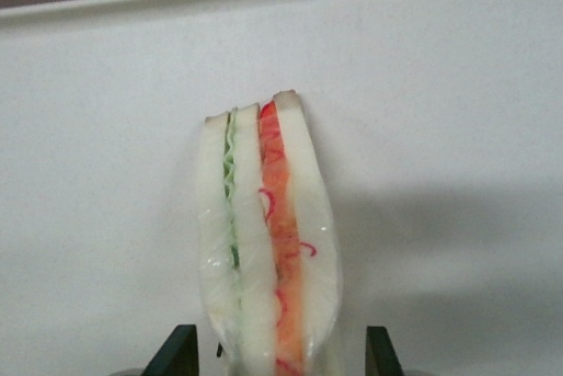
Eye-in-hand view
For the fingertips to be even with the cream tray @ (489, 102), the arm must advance 5cm.
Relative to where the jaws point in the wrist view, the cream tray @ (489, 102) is 9cm up.
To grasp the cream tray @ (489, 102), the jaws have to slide right.
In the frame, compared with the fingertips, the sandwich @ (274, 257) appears higher.
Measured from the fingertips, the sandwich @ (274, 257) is 4cm away.
